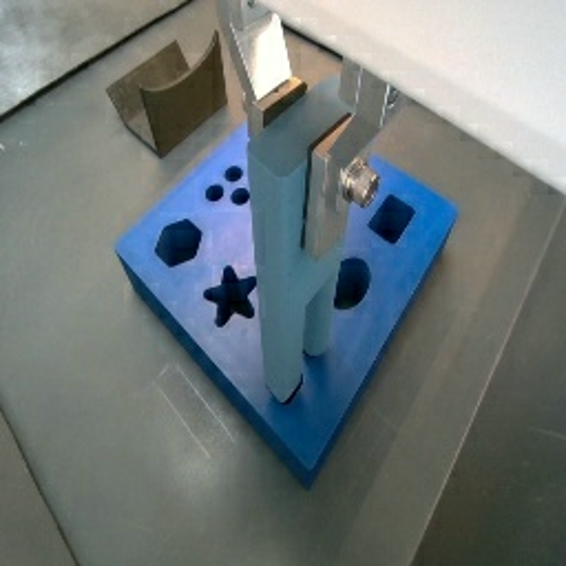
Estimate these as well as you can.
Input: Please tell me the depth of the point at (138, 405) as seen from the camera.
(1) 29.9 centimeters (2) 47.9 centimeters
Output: 1
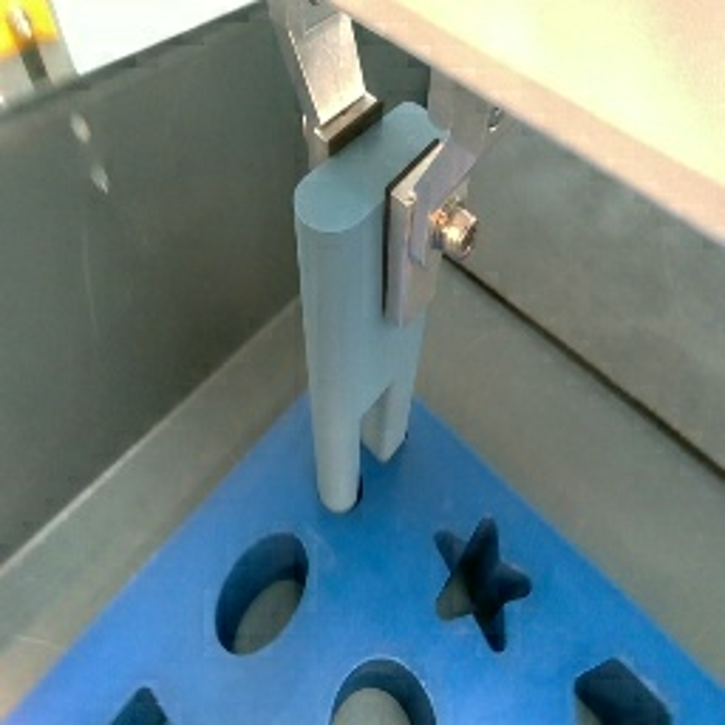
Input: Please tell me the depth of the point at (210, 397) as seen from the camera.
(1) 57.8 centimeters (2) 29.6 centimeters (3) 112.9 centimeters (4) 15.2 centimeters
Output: 2
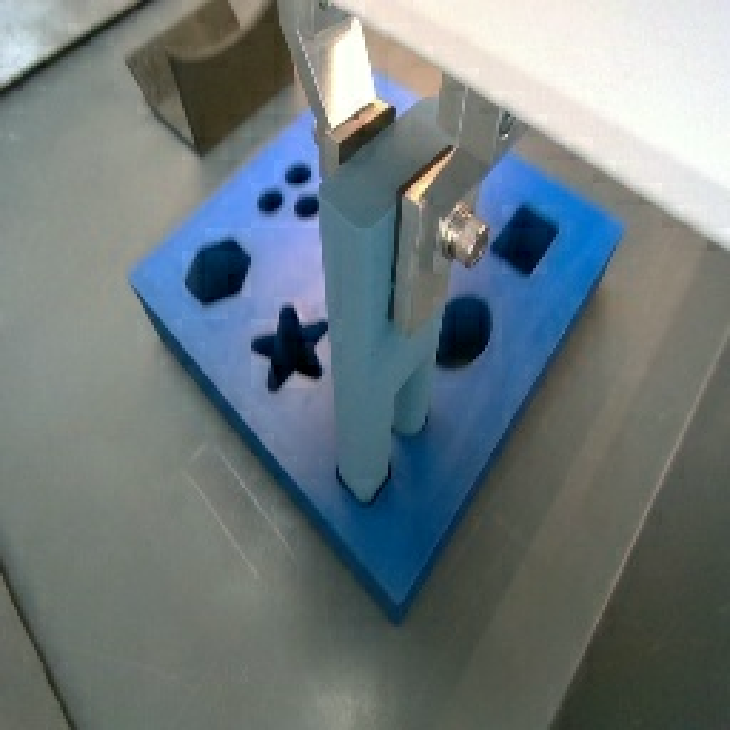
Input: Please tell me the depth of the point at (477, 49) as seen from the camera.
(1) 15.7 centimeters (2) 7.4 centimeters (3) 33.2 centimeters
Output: 2
